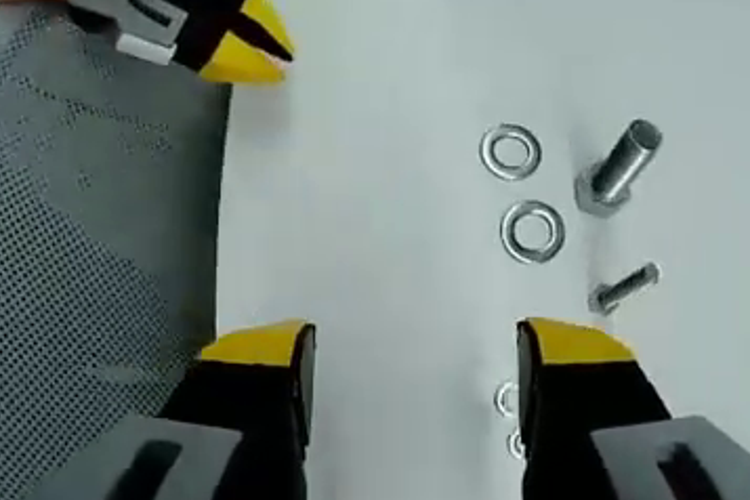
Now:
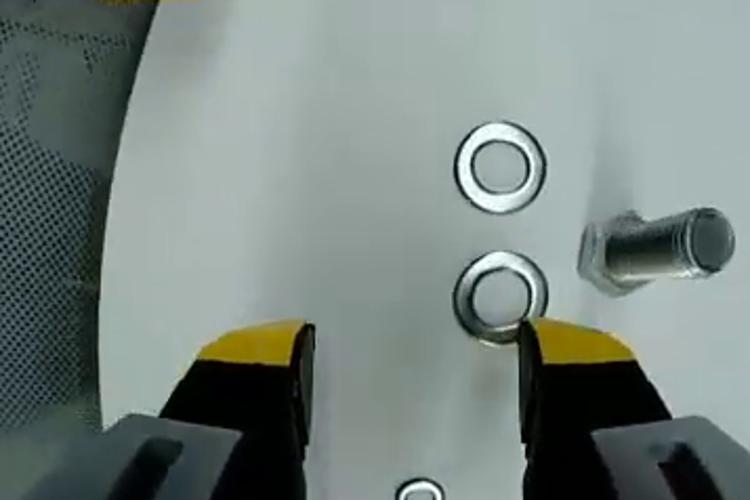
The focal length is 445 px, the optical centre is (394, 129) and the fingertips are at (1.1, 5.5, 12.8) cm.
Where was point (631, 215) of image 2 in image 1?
[605, 166]
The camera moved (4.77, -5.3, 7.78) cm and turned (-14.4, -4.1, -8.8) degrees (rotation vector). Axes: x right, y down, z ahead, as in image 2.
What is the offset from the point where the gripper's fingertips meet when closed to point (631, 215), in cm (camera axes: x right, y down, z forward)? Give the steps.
In image 1: (605, 166)
Lens distortion: noticeable, but triangulation still works here
Corrected for the turn = (605, 166) rotated by (14.4, 4.1, 8.8) degrees = (646, 89)
Shift in y = 89 - 215 = -126 px
Pixels from centre = 89 - 129 = -40 px
Depth = (focal length · move down - pixels from centre · move ahead) / shift = (445 · (-5.3) - (-40) · 7.78) / (-126) = (-2358.5 - (-311.2)) / (-126) = -2047.3 / (-126) = 16.2 cm
Right of the camera ≈ 9.7 cm
Down from the camera ≈ 3.5 cm
From the fingertips = (right, down, depth) - fingertips = (9.7, 3.5, 16.2) - (1.1, 5.5, 12.8) = (8.6, -2.0, 3.4) cm
Would closing now pinch that exact spot? no
